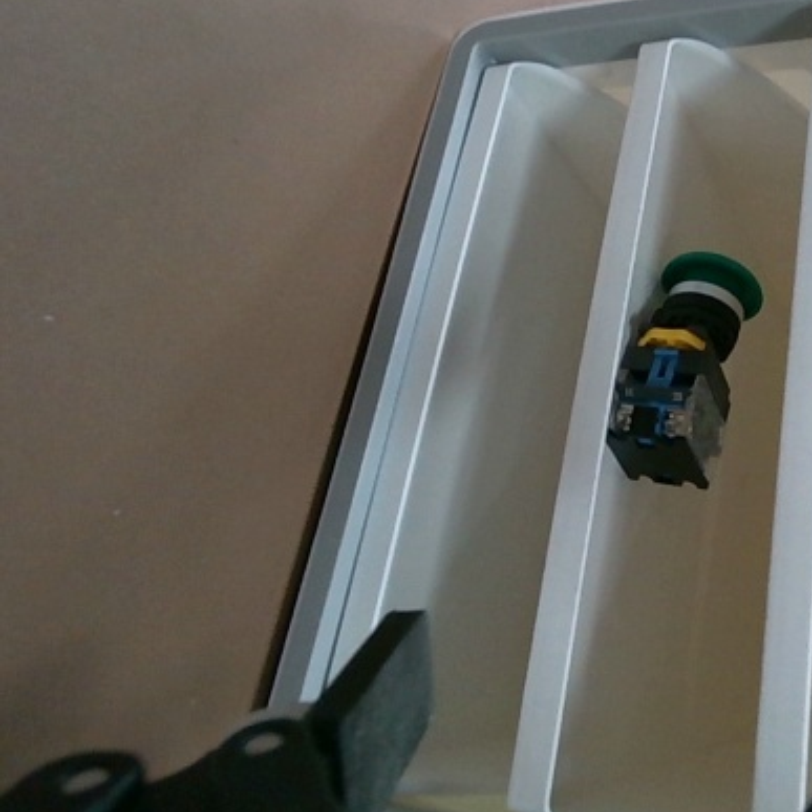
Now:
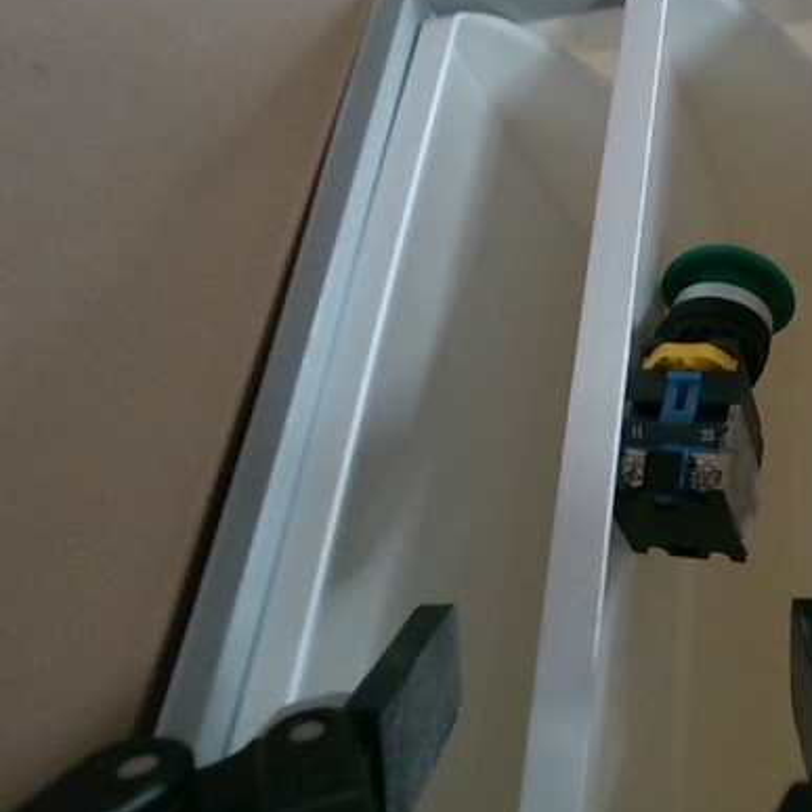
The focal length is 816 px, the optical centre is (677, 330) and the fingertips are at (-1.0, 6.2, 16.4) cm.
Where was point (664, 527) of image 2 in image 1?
[647, 461]
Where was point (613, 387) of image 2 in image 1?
[610, 360]
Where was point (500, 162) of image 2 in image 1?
[546, 170]
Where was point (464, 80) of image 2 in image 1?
[517, 112]
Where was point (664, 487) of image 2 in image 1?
[645, 433]
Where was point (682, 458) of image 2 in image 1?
[659, 412]
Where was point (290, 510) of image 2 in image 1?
[388, 437]
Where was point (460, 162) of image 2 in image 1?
[514, 173]
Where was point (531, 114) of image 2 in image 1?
[570, 134]
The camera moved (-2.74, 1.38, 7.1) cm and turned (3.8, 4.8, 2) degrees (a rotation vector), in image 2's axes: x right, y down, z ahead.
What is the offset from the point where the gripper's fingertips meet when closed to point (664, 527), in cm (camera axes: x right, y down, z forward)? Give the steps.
Same point in image 1: (647, 461)
Lens distortion: small
Corrected for the turn = (647, 461) rotated by (-3.8, -4.8, -2) degrees = (583, 520)
Shift in x = 583 - 664 = -81 px
Pixels from centre = 583 - 677 = -94 px
Depth = (focal length × move right - pixels from centre × move ahead) / shift = (816 × (-2.74) - (-94) × 7.1) / (-81) = (-2235.84 - (-667.4)) / (-81) = -1568.44 / (-81) = 19.4 cm
Right of the camera = (x - centre x) × depth / focal length = (664 - 677) × 19.4 / 816 = -0.3 cm
Down from the camera = (y - centre y) × depth / focal length = (527 - 330) × 19.4 / 816 = 4.7 cm
Offset = (right, down, depth) - fingertips = (-0.3, 4.7, 19.4) - (-1.0, 6.2, 16.4) = (0.7, -1.5, 3.0) cm
Would closing now pinch that exact spot? no
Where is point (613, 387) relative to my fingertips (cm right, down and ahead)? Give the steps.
Same point in image 1: (610, 360)
Lens distortion: small
Corrected for the turn = (610, 360) rotated by (-3.8, -4.8, -2) degrees = (542, 419)
Shift in x = 542 - 613 = -71 px
Pixels from centre = 542 - 677 = -135 px
Depth = (focal length × move right - pixels from centre × move ahead) / shift = (816 × (-2.74) - (-135) × 7.1) / (-71) = (-2235.84 - (-958.5)) / (-71) = -1277.34 / (-71) = 18.0 cm
Right of the camera = (x - centre x) × depth / focal length = (613 - 677) × 18.0 / 816 = -1.4 cm
Down from the camera = (y - centre y) × depth / focal length = (387 - 330) × 18.0 / 816 = 1.3 cm
Offset = (right, down, depth) - fingertips = (-1.4, 1.3, 18.0) - (-1.0, 6.2, 16.4) = (-0.4, -4.9, 1.6) cm
Would closing now pinch that exact spot? no
